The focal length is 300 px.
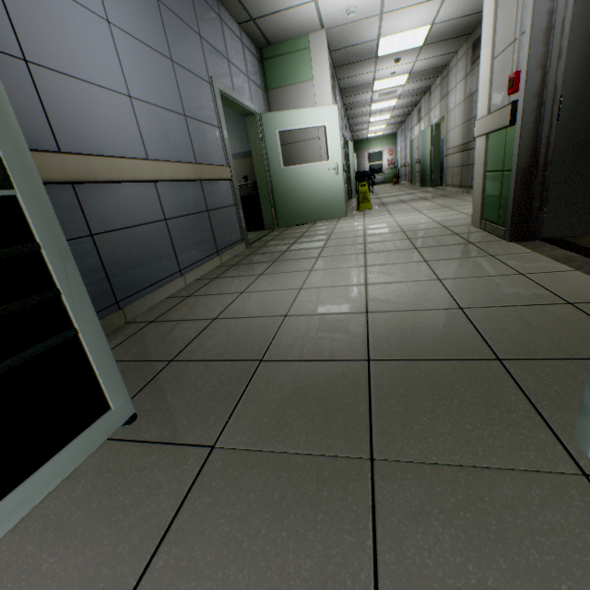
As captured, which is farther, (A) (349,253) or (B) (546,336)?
(A) (349,253)

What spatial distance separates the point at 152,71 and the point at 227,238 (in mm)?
1811

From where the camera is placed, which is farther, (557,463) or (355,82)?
(355,82)

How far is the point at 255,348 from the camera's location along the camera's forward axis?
1.54m

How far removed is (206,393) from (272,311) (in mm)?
829

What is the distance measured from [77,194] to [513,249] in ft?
10.8

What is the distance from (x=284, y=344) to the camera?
1.53 meters

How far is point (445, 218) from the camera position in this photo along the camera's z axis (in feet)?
14.2

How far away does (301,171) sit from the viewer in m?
5.68

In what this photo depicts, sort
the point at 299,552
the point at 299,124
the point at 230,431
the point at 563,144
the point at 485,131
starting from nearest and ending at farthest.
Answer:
the point at 299,552 → the point at 230,431 → the point at 563,144 → the point at 485,131 → the point at 299,124

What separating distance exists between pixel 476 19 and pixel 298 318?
7.67 meters

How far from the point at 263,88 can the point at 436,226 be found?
441 centimetres

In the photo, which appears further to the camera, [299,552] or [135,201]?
[135,201]

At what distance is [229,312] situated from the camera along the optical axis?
2.06 metres

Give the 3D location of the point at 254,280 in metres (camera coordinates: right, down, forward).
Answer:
(-0.37, -0.13, 2.73)

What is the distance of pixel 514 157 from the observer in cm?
249

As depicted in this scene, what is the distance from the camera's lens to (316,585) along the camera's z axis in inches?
23.3

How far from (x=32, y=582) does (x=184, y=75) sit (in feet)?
13.0

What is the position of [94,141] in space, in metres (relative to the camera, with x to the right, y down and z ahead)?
(-1.39, -1.06, 2.04)

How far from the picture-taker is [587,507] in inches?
25.6

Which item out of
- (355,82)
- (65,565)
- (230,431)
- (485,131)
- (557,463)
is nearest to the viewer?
(65,565)

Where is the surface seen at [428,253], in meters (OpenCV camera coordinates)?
(1.23, -0.38, 2.72)

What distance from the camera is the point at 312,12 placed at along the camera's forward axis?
468 centimetres
